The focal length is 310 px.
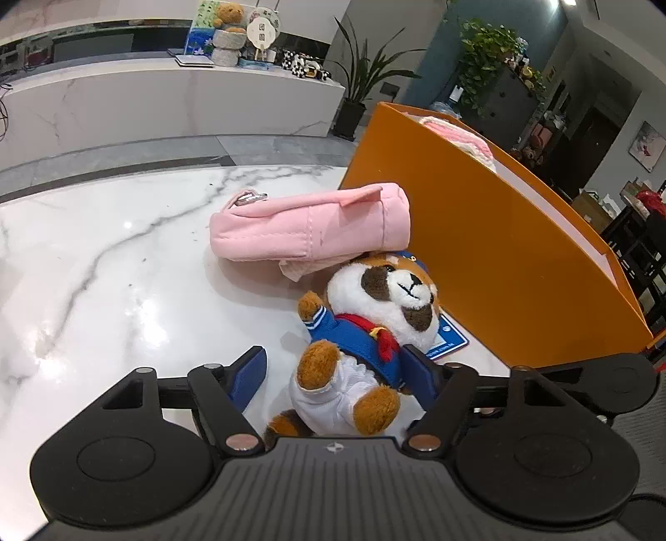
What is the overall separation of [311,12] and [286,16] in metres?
0.142

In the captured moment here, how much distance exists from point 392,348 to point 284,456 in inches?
3.33

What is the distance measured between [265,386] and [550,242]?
210 mm

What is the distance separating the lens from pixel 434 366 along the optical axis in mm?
108

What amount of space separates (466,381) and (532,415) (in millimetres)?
28

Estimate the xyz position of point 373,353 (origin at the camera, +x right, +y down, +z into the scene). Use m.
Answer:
(0.017, 0.032, 0.129)

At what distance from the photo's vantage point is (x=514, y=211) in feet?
0.623

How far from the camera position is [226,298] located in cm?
18.8

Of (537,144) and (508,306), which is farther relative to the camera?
(537,144)

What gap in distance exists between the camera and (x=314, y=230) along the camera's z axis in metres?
0.160

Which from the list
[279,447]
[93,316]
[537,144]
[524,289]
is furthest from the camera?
[537,144]

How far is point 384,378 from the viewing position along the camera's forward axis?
0.125 metres

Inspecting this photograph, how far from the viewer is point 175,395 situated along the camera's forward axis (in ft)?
0.281

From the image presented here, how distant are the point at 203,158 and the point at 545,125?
16.281ft

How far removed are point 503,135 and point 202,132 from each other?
2.731m

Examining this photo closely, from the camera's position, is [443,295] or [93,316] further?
[443,295]

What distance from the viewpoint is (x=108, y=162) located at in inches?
32.93

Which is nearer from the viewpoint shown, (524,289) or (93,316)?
(93,316)

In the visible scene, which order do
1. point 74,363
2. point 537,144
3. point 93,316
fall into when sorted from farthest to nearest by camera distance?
point 537,144 > point 93,316 > point 74,363

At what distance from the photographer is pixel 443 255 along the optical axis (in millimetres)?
238

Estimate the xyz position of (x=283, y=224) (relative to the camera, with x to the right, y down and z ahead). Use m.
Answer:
(-0.027, -0.028, 0.161)

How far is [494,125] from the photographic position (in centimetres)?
227.6

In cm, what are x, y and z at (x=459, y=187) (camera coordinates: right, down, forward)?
(9.2, -6.6, 20.8)
